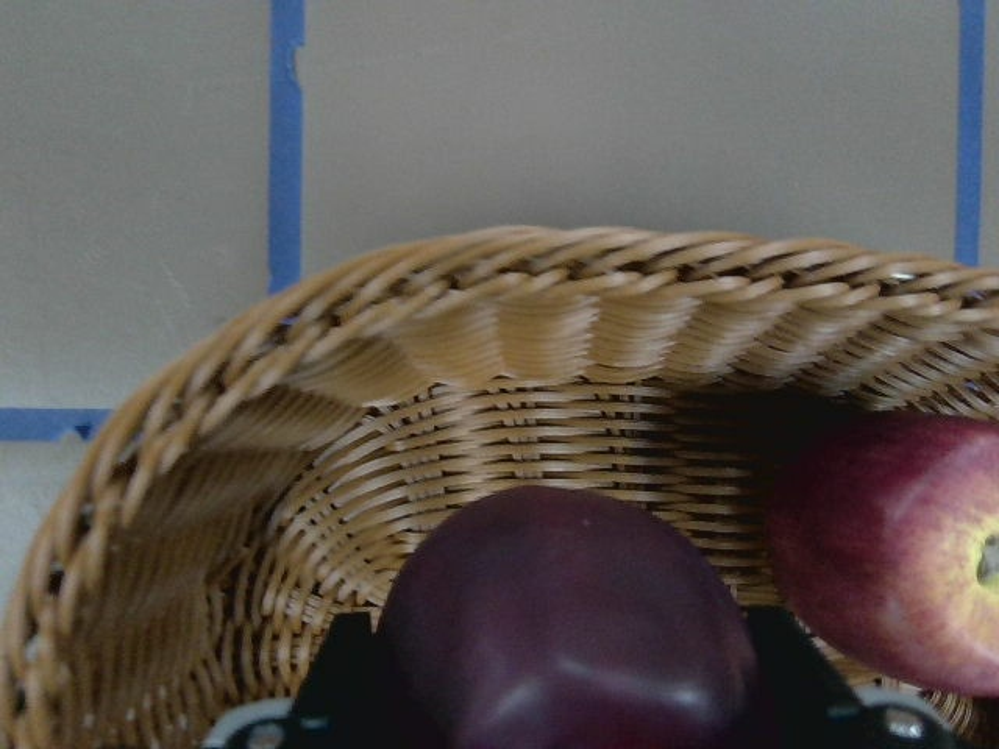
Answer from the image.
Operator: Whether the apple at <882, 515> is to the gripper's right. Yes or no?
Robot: yes
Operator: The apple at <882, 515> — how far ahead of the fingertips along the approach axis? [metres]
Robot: 0.024 m
